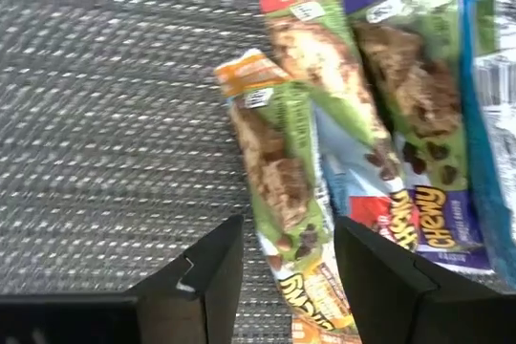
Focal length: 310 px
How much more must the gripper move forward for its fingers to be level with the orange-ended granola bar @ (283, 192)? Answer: 0.3 inches
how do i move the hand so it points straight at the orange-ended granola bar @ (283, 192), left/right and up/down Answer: Left by 0.1 inches and up by 0.4 inches
